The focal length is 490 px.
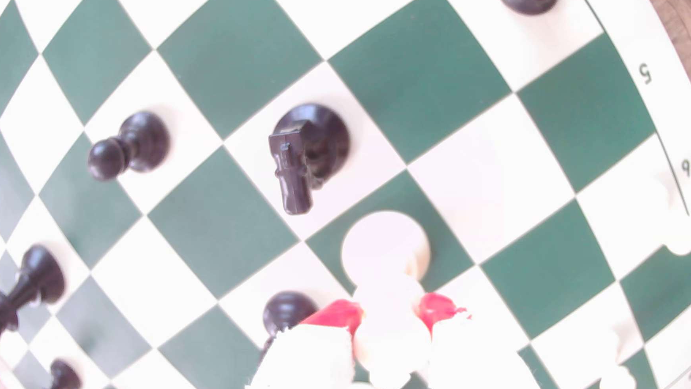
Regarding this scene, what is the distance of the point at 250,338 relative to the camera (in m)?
0.155

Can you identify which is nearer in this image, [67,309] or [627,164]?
[627,164]

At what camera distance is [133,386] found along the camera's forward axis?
16.7 centimetres

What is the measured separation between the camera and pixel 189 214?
14.3cm

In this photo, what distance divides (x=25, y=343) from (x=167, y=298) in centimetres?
10.2

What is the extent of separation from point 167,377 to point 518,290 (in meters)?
0.131

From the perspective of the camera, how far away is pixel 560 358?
151 mm

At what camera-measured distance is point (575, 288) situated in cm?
14.3

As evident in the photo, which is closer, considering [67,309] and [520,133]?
[520,133]

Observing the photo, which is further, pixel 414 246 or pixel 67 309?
pixel 67 309

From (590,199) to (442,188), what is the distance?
48 millimetres

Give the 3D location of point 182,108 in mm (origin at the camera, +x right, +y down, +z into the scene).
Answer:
(-48, -25, 134)

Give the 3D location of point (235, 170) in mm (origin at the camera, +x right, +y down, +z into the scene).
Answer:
(-32, -7, 138)

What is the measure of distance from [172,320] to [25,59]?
114 millimetres

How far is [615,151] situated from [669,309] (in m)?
0.071

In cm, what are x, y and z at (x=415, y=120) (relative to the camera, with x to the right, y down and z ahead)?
(1.9, -2.0, 13.1)

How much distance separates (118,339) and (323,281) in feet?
0.287

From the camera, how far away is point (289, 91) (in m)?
0.131

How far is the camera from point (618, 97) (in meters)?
0.124

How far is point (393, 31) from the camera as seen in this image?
124 mm

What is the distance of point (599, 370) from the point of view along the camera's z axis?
0.458 feet
